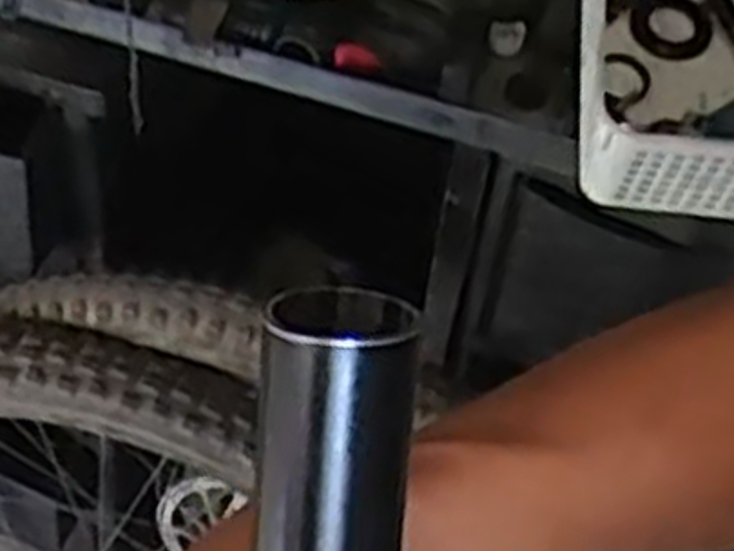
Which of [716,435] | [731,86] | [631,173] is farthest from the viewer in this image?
[731,86]

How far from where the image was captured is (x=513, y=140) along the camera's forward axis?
31.28 inches

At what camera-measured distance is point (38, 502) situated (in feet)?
4.016

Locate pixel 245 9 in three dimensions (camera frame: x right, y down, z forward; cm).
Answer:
(-7.8, -17.0, 82.1)

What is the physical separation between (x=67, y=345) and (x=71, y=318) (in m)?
0.032

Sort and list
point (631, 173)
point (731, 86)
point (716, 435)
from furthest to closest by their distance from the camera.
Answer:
point (731, 86)
point (631, 173)
point (716, 435)

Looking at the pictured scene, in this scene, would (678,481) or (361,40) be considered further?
(361,40)

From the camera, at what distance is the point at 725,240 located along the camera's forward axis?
0.800m

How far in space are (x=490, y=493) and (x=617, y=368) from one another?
5.6 centimetres

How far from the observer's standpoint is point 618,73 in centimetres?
78.1

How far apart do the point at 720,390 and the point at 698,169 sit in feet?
1.088

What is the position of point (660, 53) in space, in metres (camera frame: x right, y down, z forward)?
(0.178, -0.135, 0.803)

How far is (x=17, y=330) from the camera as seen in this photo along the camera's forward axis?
926 millimetres

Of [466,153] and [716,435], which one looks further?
[466,153]

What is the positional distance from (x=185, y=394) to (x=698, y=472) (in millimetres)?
569

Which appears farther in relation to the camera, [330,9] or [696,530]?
[330,9]

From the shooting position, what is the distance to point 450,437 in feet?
1.221

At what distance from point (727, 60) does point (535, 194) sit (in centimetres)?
14.2

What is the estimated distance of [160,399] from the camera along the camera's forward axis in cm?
90.1

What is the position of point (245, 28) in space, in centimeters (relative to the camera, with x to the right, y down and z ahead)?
(-7.8, -15.9, 82.1)

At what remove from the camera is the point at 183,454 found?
0.909m

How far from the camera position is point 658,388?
1.252 ft

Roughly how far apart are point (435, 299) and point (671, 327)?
1.898ft
